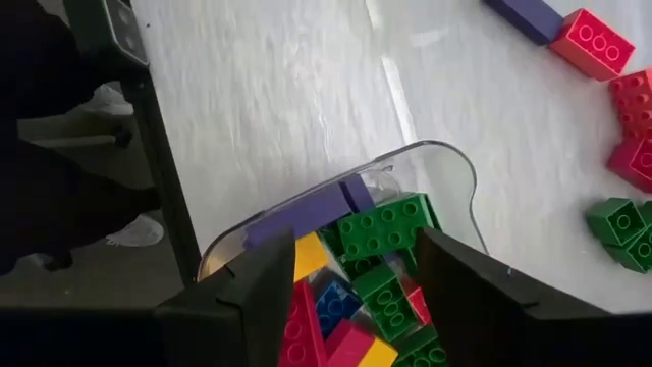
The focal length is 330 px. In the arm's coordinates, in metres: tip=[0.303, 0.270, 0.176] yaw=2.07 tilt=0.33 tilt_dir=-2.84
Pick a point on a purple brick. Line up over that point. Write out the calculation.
Purple brick: at (306, 211)
Going straight down, the gripper lands at: (327, 200)
Error right in the image ≈ -0.016 m
Error up in the image ≈ -0.008 m
Image right, in the arm's axes = (cos(yaw), sin(yaw)) = (cos(2.07), sin(2.07)) = (-0.479, 0.878)
Image up, in the arm's axes = (-sin(yaw), cos(yaw)) = (-0.878, -0.479)
Move = error right × image right + error up × image up = -0.016 × (-0.479, 0.878) + (-0.008) × (-0.878, -0.479) = (0.015, -0.010) m
Target = tip + move = (0.303, 0.270) + (0.015, -0.010) = (0.318, 0.260) m
Length of the move = √(0.015² + (-0.010)²) = 0.018 m
Lined up already (within 0.02 m)? 0.018 < 0.02, so yes
